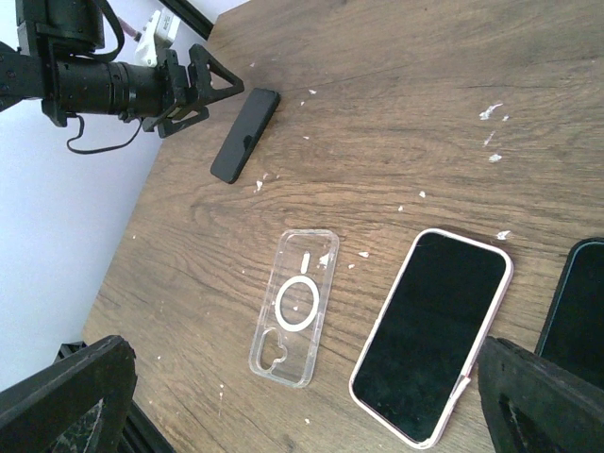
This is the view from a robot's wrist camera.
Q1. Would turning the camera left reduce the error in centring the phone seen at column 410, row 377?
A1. no

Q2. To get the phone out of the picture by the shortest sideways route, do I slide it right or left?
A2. right

